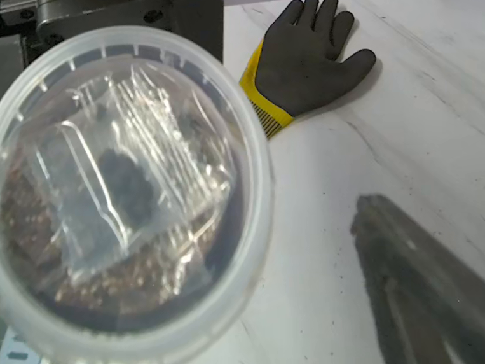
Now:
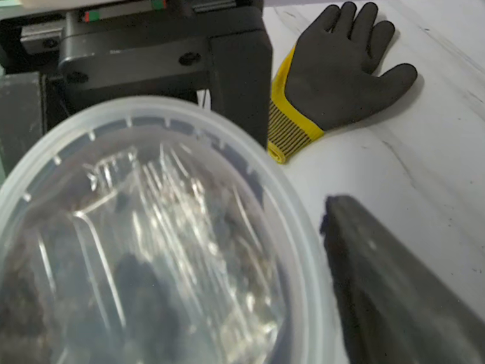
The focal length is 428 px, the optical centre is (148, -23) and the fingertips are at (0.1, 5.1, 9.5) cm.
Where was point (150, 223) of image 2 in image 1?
[126, 125]
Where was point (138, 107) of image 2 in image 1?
[110, 36]
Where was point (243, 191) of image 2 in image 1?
[201, 96]
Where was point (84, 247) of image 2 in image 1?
[72, 146]
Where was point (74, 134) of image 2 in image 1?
[57, 62]
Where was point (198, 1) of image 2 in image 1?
out of view
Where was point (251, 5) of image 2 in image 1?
out of view
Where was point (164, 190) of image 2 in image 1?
[136, 99]
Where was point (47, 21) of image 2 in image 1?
out of view
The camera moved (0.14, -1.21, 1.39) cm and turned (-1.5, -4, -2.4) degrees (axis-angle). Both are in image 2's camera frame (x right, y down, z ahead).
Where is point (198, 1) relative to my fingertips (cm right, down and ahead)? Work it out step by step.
In image 1: out of view, so can't triangulate
Depth ≈ 15.6 cm
Right of the camera = (x - centre x) × depth / focal length = (198 - 148) × 15.6 / 428 = 1.8 cm
Down from the camera = (y - centre y) × depth / focal length = (1 - (-23)) × 15.6 / 428 = 0.9 cm
From the fingertips = (right, down, depth) - fingertips = (1.8, 0.9, 15.6) - (0.1, 5.1, 9.5) = (1.7, -4.2, 6.1) cm
Between the fingers? no
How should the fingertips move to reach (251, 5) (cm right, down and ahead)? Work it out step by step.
In image 1: out of view, so can't triangulate
Depth ≈ 14.7 cm
Right of the camera = (x - centre x) × depth / focal length = (251 - 148) × 14.7 / 428 = 3.5 cm
Down from the camera = (y - centre y) × depth / focal length = (5 - (-23)) × 14.7 / 428 = 1.0 cm
From the fingertips = (right, down, depth) - fingertips = (3.5, 1.0, 14.7) - (0.1, 5.1, 9.5) = (3.4, -4.1, 5.2) cm
Between the fingers? no
